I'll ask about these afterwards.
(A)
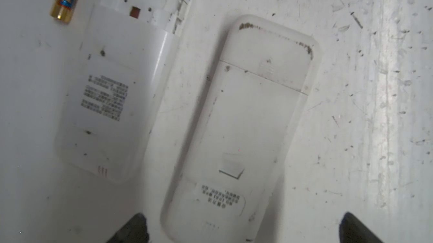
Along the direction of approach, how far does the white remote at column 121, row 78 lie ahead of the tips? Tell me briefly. 0.058 m.
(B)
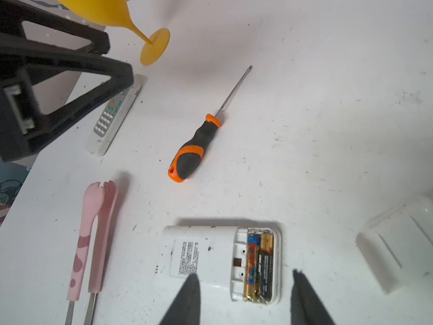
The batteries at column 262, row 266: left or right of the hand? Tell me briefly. Confirmed: right.
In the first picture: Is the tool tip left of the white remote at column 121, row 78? No
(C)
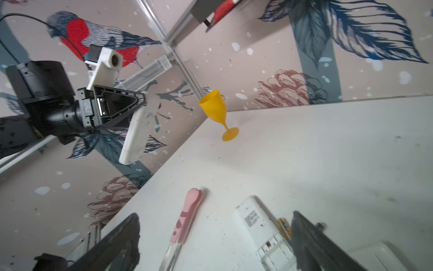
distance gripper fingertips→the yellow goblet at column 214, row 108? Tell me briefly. About 0.433 m from the yellow goblet at column 214, row 108.
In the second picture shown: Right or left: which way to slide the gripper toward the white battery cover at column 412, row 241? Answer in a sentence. That's right.
